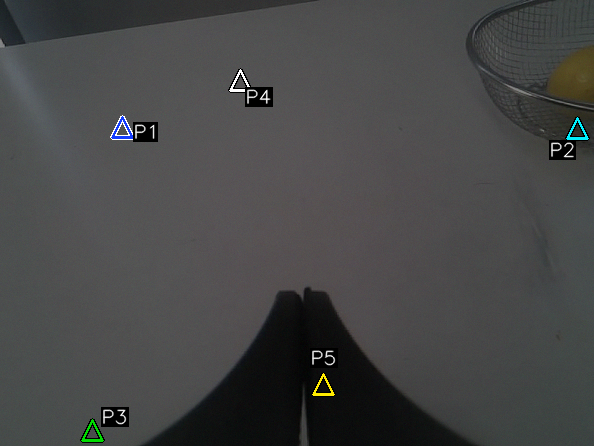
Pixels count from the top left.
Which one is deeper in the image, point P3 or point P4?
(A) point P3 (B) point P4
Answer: (B)
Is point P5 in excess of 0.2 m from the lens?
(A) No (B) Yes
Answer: (A)
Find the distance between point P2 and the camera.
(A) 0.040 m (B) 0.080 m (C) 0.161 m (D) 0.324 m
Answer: (D)
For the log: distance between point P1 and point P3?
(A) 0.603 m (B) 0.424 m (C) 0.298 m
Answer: (C)
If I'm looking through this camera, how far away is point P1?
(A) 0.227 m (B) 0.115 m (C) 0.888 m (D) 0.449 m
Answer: (D)
